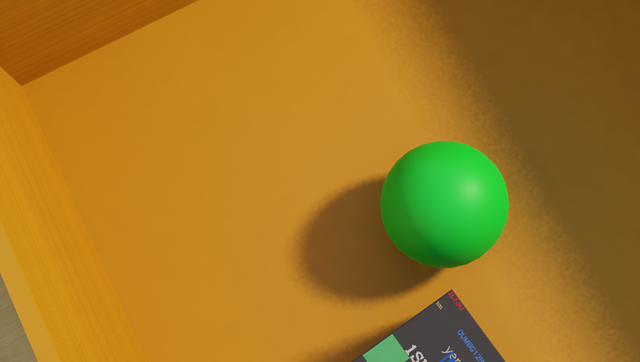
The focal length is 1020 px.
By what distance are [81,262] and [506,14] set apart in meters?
0.277

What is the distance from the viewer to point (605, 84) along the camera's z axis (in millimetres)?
578

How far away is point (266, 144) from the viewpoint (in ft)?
1.906

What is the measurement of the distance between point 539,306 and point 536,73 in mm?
133

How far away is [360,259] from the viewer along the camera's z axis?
0.563m

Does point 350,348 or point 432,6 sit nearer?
point 350,348

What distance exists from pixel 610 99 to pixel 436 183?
13.8 centimetres

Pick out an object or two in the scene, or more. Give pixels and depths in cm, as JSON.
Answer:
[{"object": "ball", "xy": [444, 204], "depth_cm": 50.1}]

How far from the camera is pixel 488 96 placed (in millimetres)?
580

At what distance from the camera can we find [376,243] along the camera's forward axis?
565 millimetres

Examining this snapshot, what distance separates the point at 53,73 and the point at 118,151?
0.063 meters

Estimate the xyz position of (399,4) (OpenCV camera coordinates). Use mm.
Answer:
(47, -103, 595)

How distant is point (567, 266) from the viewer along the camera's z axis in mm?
557

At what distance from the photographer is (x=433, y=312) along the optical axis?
1.577 ft

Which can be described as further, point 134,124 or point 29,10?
point 134,124

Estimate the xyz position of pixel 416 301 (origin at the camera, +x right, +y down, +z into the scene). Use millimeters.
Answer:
(53, 66, 557)

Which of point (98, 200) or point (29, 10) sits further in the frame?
point (98, 200)

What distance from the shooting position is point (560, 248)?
55.9 cm
